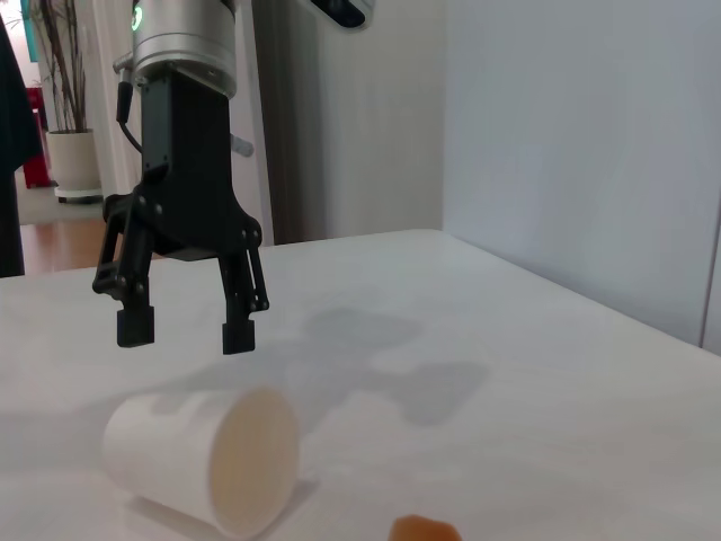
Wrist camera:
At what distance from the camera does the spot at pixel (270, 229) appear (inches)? The spot at pixel (270, 229) lies at roughly 73.0 inches from the camera.
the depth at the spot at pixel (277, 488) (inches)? Measured from the camera, the spot at pixel (277, 488) is 14.1 inches away.
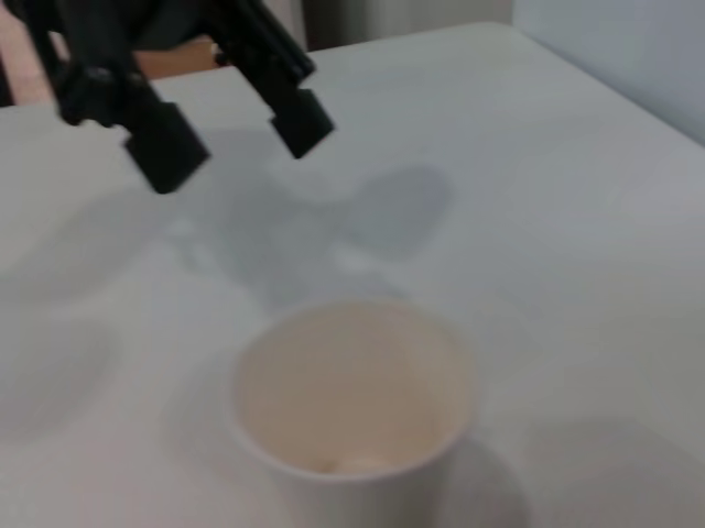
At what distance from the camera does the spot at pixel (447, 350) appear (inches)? The spot at pixel (447, 350) lies at roughly 8.6 inches from the camera.
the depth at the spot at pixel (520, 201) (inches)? Measured from the camera, the spot at pixel (520, 201) is 16.7 inches away.
